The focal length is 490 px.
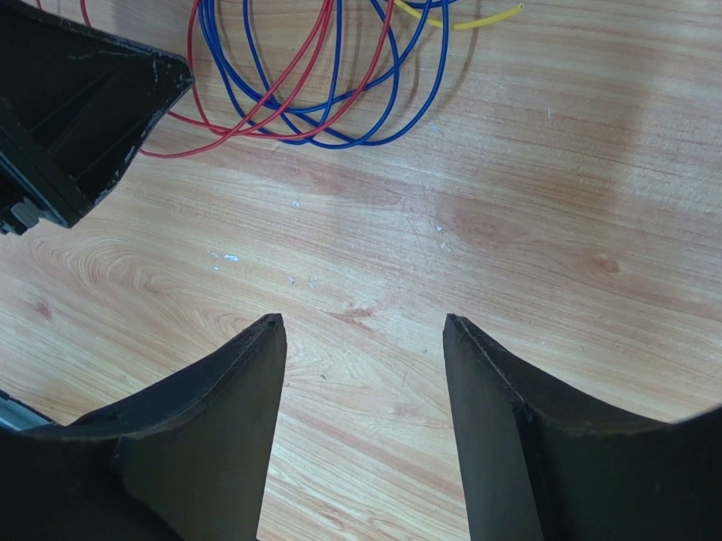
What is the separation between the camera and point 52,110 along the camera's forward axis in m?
0.159

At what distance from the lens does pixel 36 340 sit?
37.8 centimetres

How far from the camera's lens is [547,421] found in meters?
0.066

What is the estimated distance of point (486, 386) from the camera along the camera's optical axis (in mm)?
93

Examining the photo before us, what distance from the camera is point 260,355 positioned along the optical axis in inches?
4.53

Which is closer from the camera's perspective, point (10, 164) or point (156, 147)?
point (10, 164)

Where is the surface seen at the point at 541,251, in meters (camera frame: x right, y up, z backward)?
(0.069, 0.007, -0.184)

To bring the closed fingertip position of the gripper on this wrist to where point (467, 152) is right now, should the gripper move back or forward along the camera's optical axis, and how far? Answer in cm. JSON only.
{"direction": "forward", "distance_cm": 3.4}

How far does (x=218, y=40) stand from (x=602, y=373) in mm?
213

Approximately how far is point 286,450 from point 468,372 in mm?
213

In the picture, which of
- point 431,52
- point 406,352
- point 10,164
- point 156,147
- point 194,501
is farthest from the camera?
point 156,147

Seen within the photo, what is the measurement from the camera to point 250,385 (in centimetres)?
10.7

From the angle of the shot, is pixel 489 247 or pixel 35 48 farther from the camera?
pixel 489 247

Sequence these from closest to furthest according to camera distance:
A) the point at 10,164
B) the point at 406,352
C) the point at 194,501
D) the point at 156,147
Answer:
the point at 194,501
the point at 10,164
the point at 406,352
the point at 156,147

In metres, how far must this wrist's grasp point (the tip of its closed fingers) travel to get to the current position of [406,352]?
0.084

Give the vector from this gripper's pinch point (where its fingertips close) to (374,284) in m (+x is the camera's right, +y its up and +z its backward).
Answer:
(0.006, 0.010, -0.073)

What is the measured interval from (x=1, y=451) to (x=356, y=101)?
7.03 inches

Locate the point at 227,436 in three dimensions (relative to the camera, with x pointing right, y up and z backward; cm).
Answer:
(-2.5, -3.1, -9.0)

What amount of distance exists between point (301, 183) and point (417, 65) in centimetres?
7.3

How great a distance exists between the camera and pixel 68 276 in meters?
0.329

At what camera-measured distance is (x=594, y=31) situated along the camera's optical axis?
0.152 meters

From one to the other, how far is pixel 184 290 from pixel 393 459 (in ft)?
0.494

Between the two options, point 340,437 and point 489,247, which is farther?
point 340,437

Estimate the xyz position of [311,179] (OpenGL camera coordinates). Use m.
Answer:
(-0.022, 0.041, -0.218)

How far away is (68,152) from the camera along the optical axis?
0.166m

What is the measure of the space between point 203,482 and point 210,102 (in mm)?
193

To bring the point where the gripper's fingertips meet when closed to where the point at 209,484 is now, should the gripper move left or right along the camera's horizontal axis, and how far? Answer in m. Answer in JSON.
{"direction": "left", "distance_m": 0.026}
